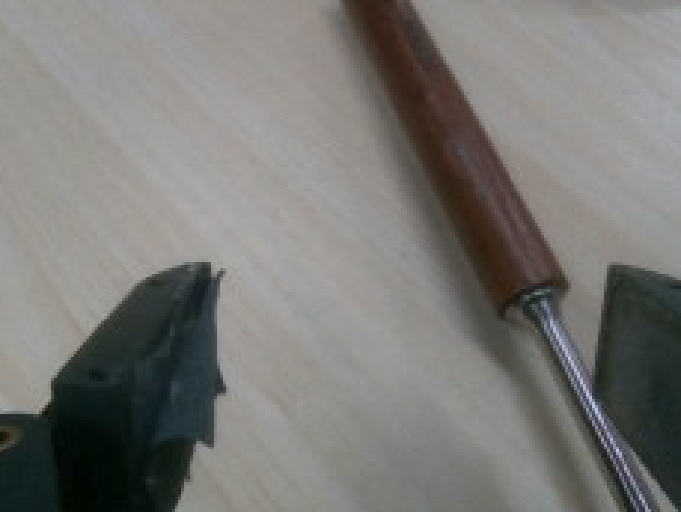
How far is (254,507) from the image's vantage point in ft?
0.43

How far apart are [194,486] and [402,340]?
5.5cm

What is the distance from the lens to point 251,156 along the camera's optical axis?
17.6 centimetres

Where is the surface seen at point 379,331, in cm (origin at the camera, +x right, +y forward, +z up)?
(0.9, 15.0, -1.8)

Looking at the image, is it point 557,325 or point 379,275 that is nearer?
point 557,325

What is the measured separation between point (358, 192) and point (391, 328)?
0.04m

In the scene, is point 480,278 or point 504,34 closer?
point 480,278

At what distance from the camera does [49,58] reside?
0.634 ft

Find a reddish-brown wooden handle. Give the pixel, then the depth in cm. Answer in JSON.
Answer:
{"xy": [444, 129], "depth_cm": 15.7}

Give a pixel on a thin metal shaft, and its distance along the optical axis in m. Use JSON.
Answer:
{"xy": [608, 450], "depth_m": 0.118}

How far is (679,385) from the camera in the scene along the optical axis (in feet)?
0.26

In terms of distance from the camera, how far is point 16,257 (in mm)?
158

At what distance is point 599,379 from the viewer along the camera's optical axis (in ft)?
0.34

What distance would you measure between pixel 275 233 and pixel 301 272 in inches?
0.52

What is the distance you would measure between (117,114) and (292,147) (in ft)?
0.17

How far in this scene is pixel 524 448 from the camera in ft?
0.45

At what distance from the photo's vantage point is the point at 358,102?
186mm

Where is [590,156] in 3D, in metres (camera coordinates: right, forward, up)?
(0.069, 0.178, 0.028)

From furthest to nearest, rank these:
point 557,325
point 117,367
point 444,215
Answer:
point 444,215
point 557,325
point 117,367
